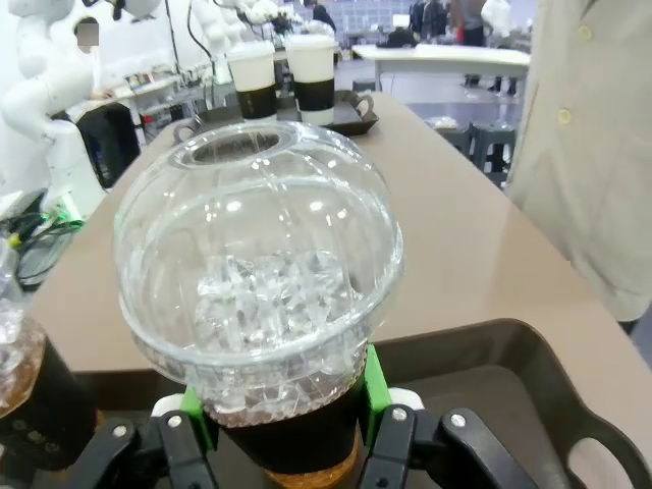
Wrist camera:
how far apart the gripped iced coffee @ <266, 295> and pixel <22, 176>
Roughly 348.4 centimetres.
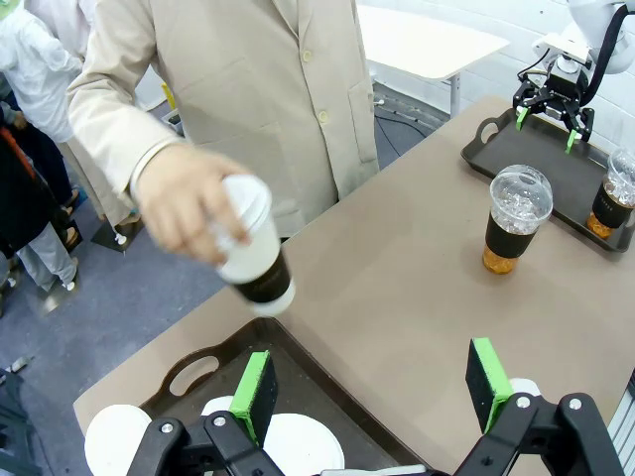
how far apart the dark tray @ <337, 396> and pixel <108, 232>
Roughly 210.1 centimetres.
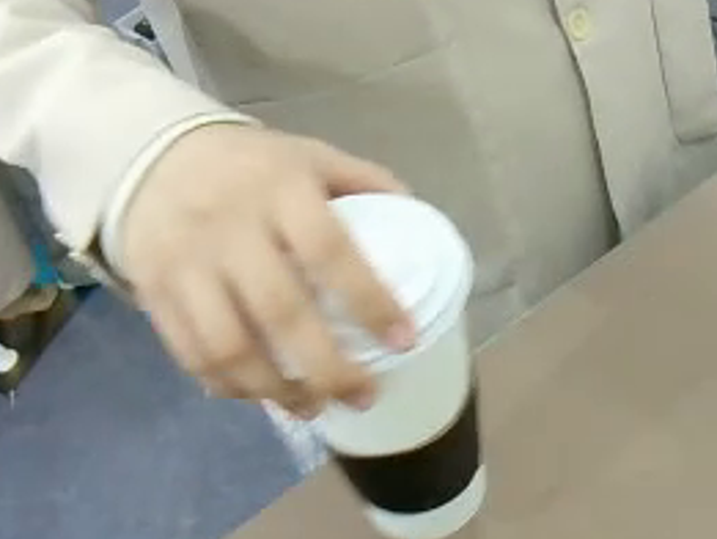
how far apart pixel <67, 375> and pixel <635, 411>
Roughly 169.6 centimetres.
